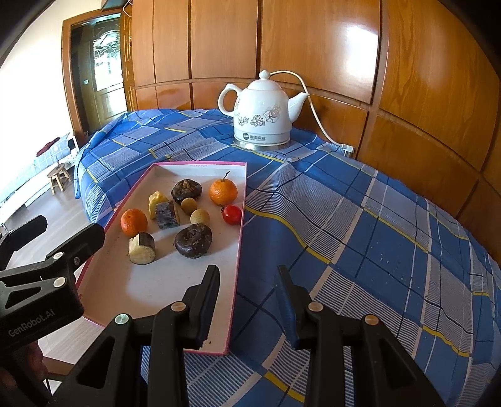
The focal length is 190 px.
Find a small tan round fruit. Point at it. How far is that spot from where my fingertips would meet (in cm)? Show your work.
Where the fingertips would meet: at (248, 271), depth ≈ 12.9 cm
Small tan round fruit: at (200, 215), depth ≈ 24.7 cm
Forward = object depth - fingertip depth = 24.7 - 12.9 = 11.8 cm
Right of the fingertips ≈ -6.1 cm
Down from the fingertips ≈ -4.1 cm
Straight-line distance = sqrt(forward^2 + right^2 + down^2) = sqrt(11.8^2 + (-6.1)^2 + (-4.1)^2) = 13.9 cm
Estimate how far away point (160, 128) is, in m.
0.613
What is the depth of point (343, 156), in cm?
46.4
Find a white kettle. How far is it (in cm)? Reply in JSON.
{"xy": [263, 115], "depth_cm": 38.6}
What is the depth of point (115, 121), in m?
0.646
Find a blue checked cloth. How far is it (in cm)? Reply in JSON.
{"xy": [368, 246], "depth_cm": 24.9}
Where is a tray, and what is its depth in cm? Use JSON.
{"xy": [112, 286], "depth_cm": 18.4}
